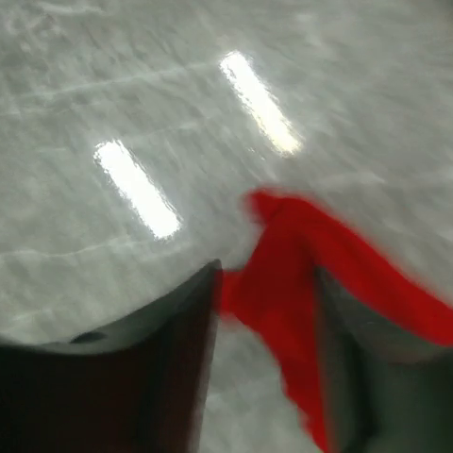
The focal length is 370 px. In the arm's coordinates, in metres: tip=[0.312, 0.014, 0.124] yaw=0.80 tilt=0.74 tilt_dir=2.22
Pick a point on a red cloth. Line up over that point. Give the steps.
Red cloth: pixel (270, 296)
Spot straight below the gripper: (252, 231)
Gap right in the picture ≈ 0.012 m
Gap up in the picture ≈ -0.044 m
Picture right, in the arm's axes = (cos(yaw), sin(yaw)) = (cos(0.80), sin(0.80)) = (0.697, 0.717)
Picture up, in the arm's axes = (-sin(yaw), cos(yaw)) = (-0.717, 0.697)
Move = gap right · picture right + gap up · picture up = 0.012 · (0.697, 0.717) + (-0.044) · (-0.717, 0.697) = (0.040, -0.022) m
Goal = tip + move = (0.312, 0.014) + (0.040, -0.022) = (0.352, -0.008) m
Distance to move = √(0.040² + (-0.022)²) = 0.046 m
Lined up to begin with (within 0.02 m)? 0.046 ≥ 0.02, so no
